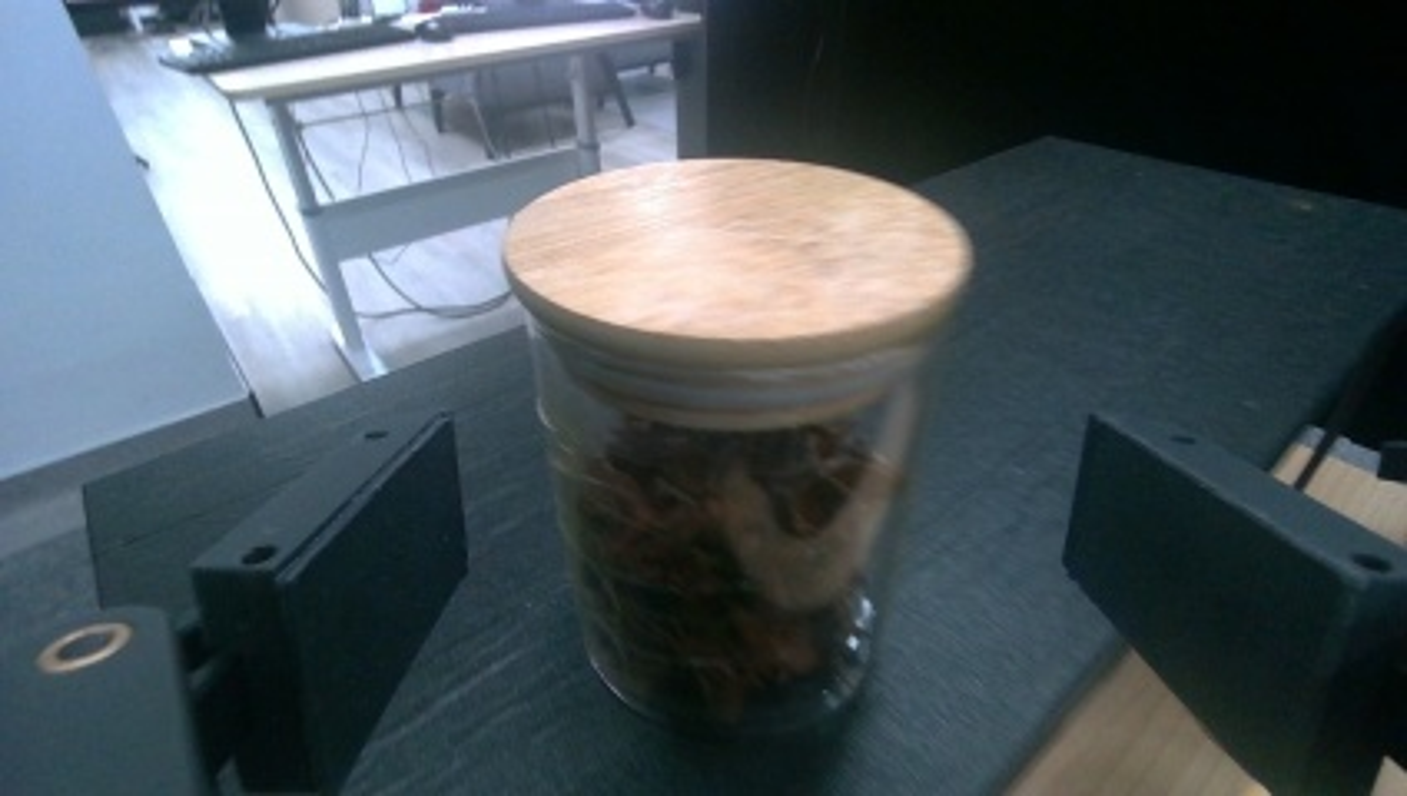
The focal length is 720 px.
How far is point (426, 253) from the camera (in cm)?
238.7
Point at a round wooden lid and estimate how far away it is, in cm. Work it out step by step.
Position in the image: (715, 263)
Edge pixels: (506, 263), (970, 263)
Size in the image = 970 - 506 = 464 px
Actual size ≈ 6.7 cm
Distance = focal length * actual size / size in the image = 720 * 6.7 / 464 = 10.4 cm
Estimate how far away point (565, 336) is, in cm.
9.6
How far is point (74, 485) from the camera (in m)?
1.416
